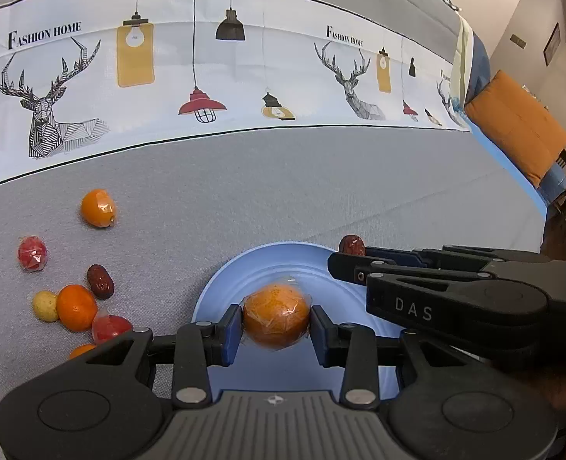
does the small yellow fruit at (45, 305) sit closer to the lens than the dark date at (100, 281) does Yes.
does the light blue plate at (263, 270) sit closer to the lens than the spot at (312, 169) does Yes.
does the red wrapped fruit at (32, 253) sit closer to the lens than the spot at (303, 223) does Yes.
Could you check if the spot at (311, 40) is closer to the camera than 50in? Yes.
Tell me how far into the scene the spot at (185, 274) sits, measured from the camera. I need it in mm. 247mm.
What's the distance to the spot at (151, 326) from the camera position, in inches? 8.1in.
